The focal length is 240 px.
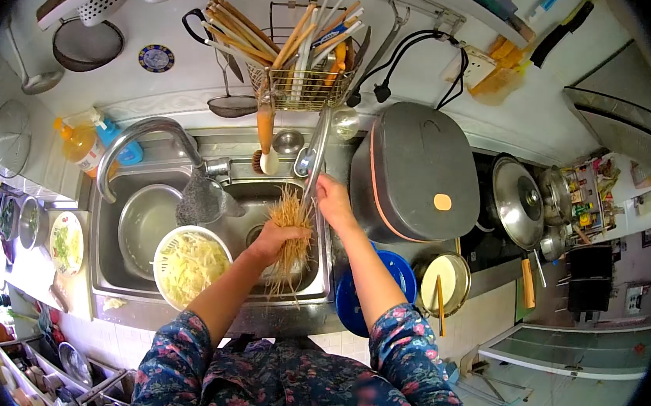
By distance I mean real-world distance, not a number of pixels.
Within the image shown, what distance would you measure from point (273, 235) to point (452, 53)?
1.593 ft

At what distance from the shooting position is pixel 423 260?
2.123ft

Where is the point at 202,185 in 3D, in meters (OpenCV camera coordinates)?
(-0.283, -0.040, 0.499)

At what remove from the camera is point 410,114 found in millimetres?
471

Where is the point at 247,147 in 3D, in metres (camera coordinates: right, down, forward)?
(-0.232, -0.165, 0.673)

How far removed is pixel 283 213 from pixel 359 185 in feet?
0.779

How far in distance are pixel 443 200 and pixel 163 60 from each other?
1.958 ft

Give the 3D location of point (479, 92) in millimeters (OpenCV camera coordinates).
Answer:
(370, -266, 443)

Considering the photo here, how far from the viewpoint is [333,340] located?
1246 millimetres

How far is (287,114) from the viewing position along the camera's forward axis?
0.579 meters

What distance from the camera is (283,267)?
1.505ft

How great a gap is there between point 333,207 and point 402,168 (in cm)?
15.0

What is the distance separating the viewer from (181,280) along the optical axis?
45.5cm

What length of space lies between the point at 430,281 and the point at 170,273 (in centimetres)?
69.2

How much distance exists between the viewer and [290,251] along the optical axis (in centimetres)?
45.8

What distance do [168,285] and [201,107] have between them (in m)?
0.426

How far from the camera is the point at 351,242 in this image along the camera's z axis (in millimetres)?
428

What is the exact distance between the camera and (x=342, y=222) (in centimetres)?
44.1
